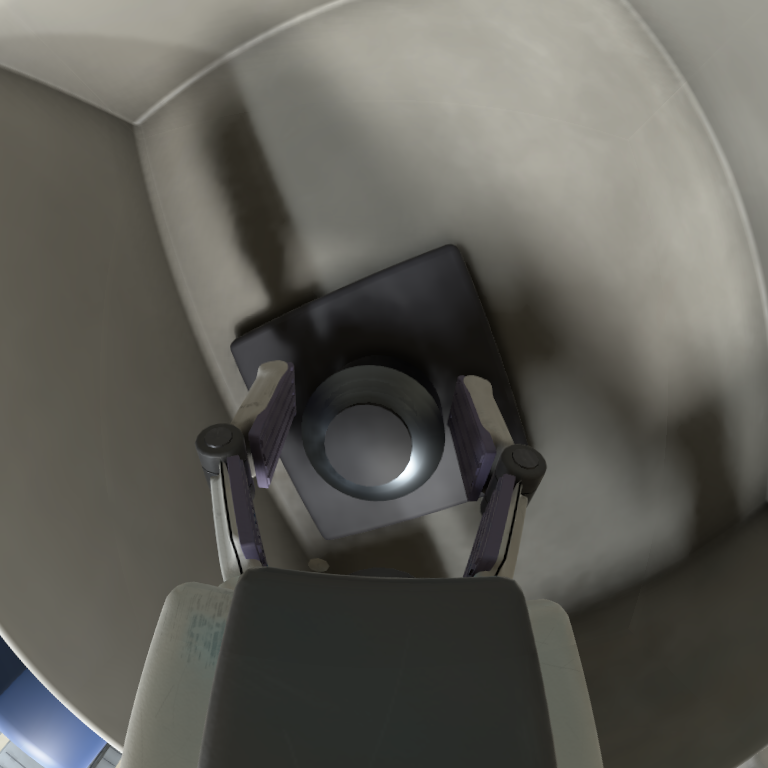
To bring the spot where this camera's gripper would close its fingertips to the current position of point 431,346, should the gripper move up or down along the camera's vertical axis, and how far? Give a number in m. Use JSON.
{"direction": "up", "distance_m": 0.027}

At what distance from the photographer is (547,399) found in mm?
181

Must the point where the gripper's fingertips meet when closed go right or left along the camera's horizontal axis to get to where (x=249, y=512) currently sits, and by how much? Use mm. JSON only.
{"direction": "left", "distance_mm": 28}

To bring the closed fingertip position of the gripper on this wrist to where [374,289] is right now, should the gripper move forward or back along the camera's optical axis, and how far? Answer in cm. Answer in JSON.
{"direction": "forward", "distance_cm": 3.0}

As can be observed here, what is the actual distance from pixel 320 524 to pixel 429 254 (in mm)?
158

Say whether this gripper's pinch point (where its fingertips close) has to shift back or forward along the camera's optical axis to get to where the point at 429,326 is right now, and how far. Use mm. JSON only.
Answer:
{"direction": "forward", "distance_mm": 31}

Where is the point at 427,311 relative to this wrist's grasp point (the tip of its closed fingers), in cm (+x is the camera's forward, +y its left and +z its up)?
(2.9, -2.4, 4.3)

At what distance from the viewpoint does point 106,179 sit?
13.9 cm

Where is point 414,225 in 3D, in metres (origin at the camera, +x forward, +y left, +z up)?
(0.170, -0.015, 0.080)

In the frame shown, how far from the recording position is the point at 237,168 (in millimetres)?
172

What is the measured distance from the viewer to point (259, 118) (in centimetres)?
16.3

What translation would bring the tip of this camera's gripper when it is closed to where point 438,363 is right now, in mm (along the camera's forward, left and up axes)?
(34, -30, 19)

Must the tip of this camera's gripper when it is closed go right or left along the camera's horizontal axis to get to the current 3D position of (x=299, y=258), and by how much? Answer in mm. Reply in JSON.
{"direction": "left", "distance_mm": 41}

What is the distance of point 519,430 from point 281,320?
0.433 feet

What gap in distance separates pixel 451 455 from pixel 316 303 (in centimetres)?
10.1

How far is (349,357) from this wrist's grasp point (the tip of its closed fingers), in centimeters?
4.6

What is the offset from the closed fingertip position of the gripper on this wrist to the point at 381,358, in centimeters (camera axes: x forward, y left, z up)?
(2.2, -0.3, 2.1)

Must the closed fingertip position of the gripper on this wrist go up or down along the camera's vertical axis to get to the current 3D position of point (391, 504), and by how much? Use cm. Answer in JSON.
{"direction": "down", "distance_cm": 5.6}

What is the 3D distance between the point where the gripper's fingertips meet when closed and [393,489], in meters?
0.04

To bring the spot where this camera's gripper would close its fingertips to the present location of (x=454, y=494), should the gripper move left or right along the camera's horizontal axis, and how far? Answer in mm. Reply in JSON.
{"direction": "right", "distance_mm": 41}
